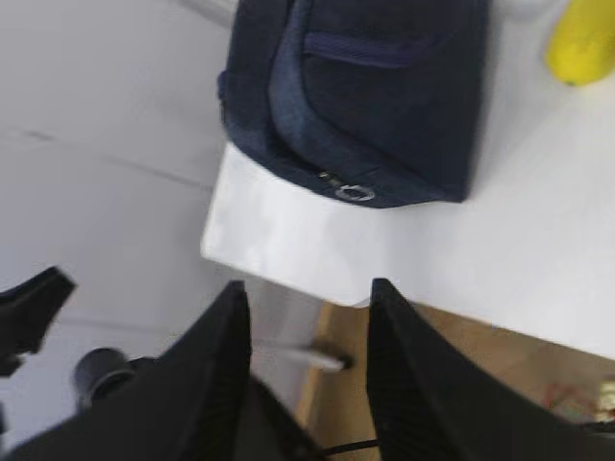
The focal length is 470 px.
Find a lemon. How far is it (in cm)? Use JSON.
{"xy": [581, 45], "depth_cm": 32.6}
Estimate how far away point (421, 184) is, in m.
0.396
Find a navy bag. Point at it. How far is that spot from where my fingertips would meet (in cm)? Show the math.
Where the fingertips would meet: pixel (305, 311), depth ~ 12.1 cm
Navy bag: pixel (351, 96), depth ~ 34.3 cm
Ahead = object depth - fingertip depth = 34.3 - 12.1 = 22.2 cm
Right of the fingertips ~ 3.1 cm
Down from the fingertips ~ -11.0 cm
Straight-line distance = sqrt(ahead**2 + right**2 + down**2) = sqrt(22.2**2 + 3.1**2 + (-11.0)**2) = 25.0 cm
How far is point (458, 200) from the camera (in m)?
0.415
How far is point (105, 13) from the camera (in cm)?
105.8
